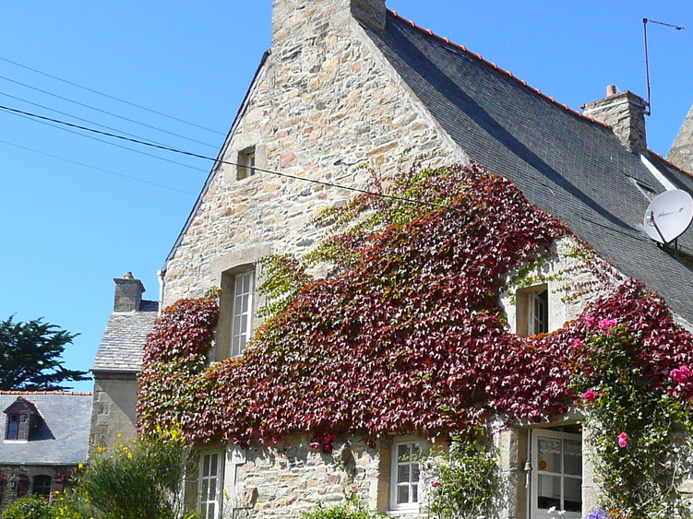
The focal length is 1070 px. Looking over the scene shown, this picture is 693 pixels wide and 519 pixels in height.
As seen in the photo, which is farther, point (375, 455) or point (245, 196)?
point (245, 196)

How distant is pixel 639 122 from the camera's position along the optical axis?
63.3ft

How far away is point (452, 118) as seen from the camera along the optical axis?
1432 cm

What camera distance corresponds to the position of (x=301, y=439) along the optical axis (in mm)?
13745

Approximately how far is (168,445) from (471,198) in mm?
4906

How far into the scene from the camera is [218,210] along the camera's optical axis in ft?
54.4

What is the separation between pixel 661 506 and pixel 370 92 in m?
7.09

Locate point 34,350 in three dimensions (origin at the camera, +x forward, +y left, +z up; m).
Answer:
(46.98, 13.26, -3.95)

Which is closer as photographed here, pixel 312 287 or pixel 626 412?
pixel 626 412

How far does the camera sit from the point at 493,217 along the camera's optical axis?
1272 cm

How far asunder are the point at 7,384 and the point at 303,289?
34.8m

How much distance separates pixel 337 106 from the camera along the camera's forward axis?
15333 mm

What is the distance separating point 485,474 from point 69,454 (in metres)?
25.9

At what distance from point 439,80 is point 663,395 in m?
6.57

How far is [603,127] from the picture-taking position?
63.0 ft

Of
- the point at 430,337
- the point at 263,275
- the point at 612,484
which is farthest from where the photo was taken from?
the point at 263,275

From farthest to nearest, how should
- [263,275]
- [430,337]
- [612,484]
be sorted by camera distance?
[263,275]
[430,337]
[612,484]

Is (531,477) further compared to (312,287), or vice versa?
(312,287)

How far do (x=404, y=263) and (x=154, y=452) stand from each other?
3.82 m

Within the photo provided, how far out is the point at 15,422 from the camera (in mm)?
36373

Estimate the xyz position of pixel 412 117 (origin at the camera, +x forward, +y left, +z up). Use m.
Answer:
(14.15, -0.87, 1.85)

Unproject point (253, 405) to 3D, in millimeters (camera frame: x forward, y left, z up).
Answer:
(14271, 1229, -1938)

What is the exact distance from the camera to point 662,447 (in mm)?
10552
